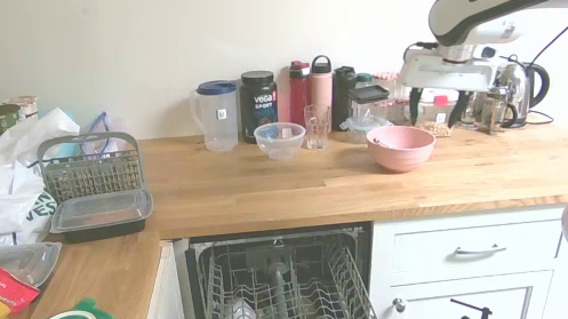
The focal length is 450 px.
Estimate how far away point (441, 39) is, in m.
0.813
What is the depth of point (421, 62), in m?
0.955
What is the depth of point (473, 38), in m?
0.797
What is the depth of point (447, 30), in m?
0.793
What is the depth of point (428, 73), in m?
0.968
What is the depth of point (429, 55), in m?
0.948
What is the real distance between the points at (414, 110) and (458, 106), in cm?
9.9
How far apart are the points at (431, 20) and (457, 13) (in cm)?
5.8
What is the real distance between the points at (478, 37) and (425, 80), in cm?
18.7
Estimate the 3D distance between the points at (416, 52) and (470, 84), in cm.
14.2
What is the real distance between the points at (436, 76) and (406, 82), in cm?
6.3
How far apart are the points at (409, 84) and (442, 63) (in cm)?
7.7
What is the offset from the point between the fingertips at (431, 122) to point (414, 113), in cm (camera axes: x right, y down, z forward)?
-4.9, -1.9, -2.5
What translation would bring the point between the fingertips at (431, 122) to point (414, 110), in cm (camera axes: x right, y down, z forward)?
-5.0, -2.6, -2.9
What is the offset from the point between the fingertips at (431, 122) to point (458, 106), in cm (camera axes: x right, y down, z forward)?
4.8, -3.3, -3.5
